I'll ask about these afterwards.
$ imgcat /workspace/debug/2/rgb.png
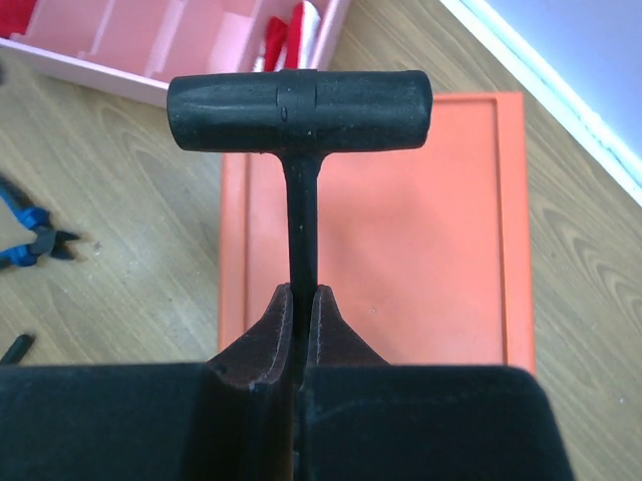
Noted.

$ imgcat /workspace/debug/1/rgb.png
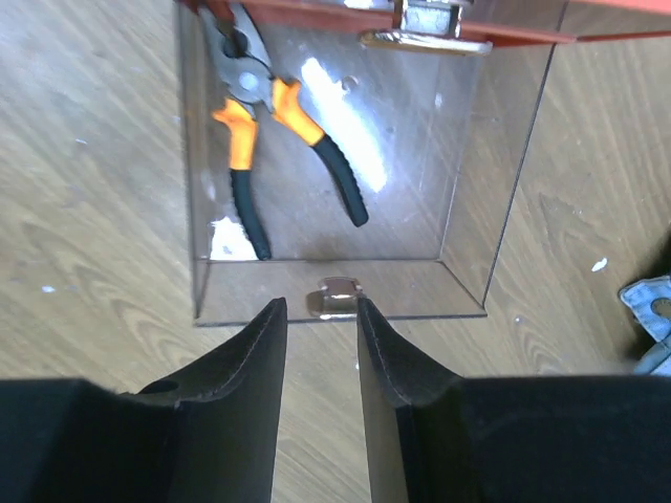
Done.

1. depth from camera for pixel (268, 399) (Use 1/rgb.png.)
10.5 cm.
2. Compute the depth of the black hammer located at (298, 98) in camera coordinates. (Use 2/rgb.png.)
10.4 cm.
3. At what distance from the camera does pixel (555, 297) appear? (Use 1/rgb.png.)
32.6 cm.
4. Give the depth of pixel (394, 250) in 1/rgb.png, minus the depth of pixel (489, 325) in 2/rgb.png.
8.2 cm.
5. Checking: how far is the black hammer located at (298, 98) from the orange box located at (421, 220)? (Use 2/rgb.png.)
12.1 cm.
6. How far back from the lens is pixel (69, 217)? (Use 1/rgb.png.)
23.4 cm.
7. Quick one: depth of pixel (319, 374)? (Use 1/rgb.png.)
31.4 cm.
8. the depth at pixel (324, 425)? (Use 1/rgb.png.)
33.7 cm.
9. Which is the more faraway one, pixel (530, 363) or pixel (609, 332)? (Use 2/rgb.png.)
Pixel (609, 332).
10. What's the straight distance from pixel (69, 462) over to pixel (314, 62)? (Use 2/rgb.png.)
29.3 cm.
